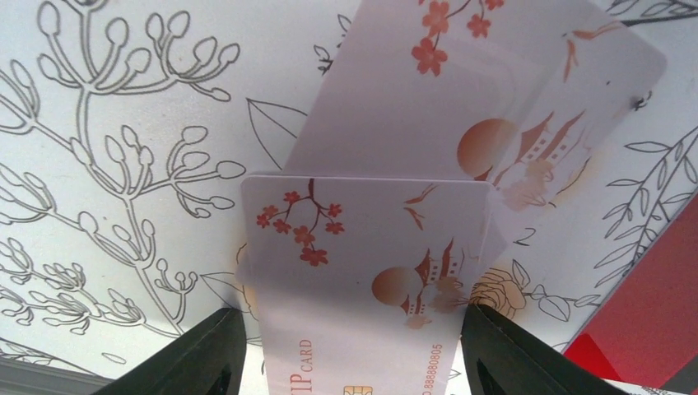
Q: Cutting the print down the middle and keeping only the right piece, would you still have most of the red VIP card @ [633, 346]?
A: yes
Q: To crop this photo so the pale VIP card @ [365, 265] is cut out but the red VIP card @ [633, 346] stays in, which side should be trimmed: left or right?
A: left
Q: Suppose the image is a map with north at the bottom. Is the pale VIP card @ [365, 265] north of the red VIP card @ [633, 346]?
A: no
